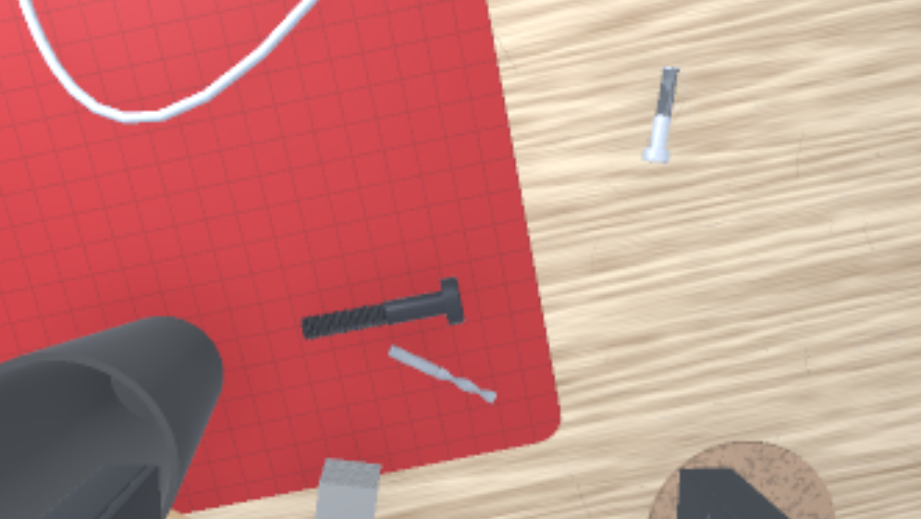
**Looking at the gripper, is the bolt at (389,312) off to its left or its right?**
Left for the bolt at (389,312).

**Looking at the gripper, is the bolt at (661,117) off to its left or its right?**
Right for the bolt at (661,117).

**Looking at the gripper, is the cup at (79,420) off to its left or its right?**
Left for the cup at (79,420).

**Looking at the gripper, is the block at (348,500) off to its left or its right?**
Left for the block at (348,500).

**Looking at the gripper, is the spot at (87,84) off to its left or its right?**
Left for the spot at (87,84).

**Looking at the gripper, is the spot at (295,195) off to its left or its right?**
Left for the spot at (295,195).

